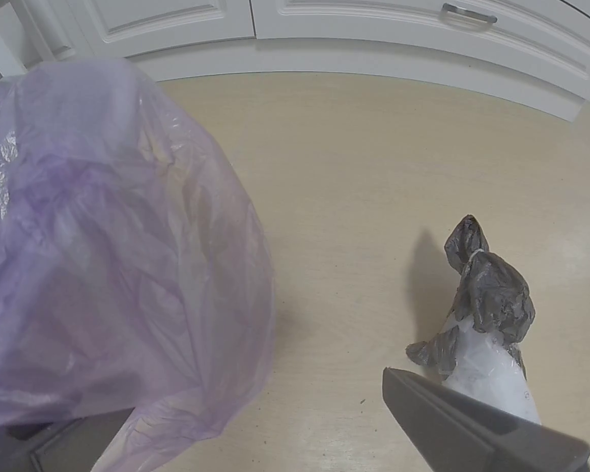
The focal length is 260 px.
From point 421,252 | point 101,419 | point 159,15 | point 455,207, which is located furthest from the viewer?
point 159,15

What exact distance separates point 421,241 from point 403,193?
75 millimetres

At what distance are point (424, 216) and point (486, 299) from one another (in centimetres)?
17.7

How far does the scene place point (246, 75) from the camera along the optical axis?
53.2 cm

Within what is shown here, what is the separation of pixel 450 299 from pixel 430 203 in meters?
0.132

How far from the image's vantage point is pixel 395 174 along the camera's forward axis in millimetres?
374

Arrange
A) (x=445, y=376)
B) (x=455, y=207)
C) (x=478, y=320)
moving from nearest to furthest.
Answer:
(x=478, y=320), (x=445, y=376), (x=455, y=207)

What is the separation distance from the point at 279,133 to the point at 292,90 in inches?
5.58

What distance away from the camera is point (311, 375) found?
0.245 metres

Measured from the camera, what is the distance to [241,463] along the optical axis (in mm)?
199

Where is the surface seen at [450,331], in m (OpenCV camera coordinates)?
(0.146, 0.085, 0.222)

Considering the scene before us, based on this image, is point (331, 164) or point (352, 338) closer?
point (352, 338)

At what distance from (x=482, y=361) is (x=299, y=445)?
0.593 ft

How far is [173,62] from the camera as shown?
1.659 feet

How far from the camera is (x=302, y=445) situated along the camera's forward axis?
0.211 meters

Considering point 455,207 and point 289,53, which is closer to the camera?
point 455,207

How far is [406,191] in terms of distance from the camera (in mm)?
359

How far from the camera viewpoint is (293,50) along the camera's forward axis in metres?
0.483

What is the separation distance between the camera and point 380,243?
319 millimetres

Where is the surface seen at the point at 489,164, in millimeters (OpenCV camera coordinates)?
(329, -118, 390)

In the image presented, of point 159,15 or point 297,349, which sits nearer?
point 297,349

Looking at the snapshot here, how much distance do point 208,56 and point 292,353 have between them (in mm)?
601

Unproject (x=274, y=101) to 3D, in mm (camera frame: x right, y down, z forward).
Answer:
(-34, -257, 473)
